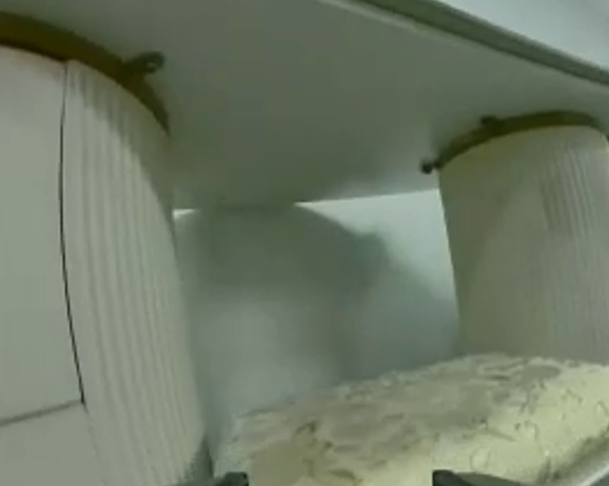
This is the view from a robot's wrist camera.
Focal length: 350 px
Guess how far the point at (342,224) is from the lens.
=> around 30 in
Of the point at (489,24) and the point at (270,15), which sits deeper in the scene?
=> the point at (489,24)
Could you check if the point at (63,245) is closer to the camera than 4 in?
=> no
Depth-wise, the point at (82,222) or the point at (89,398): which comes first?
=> the point at (89,398)
